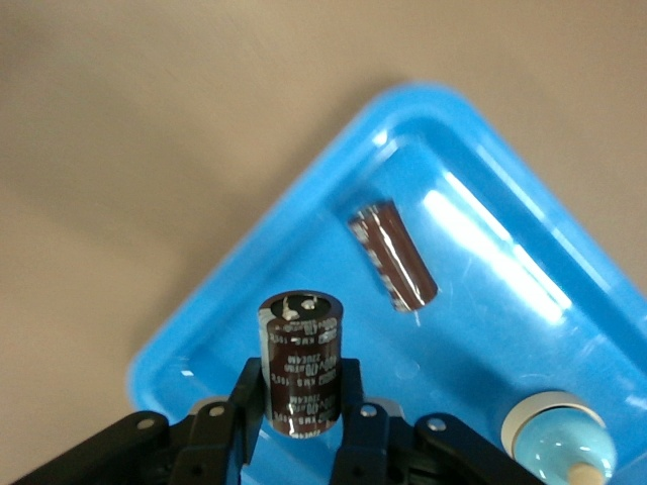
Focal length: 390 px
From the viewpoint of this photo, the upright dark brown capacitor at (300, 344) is 5.0in away.
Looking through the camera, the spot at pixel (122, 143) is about 9.0in away.
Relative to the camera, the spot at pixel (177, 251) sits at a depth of 9.6in.
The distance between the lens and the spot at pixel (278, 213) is 8.0in.
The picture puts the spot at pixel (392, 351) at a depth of 10.1in.
